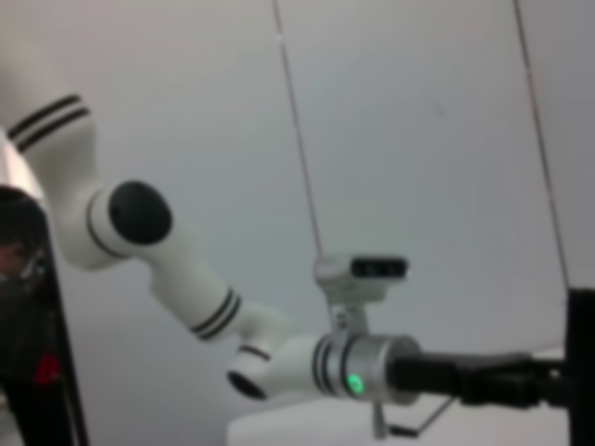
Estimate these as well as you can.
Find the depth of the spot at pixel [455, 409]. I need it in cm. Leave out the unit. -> 75
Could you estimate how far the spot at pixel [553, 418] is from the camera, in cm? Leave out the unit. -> 69
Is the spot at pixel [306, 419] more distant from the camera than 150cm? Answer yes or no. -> no
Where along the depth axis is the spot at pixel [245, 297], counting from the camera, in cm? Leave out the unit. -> 84
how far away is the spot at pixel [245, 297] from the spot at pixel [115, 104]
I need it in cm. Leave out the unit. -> 33
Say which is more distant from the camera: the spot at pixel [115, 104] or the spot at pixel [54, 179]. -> spot at pixel [115, 104]
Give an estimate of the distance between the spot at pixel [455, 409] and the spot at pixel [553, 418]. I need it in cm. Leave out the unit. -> 12
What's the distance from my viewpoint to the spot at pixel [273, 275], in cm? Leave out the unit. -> 84
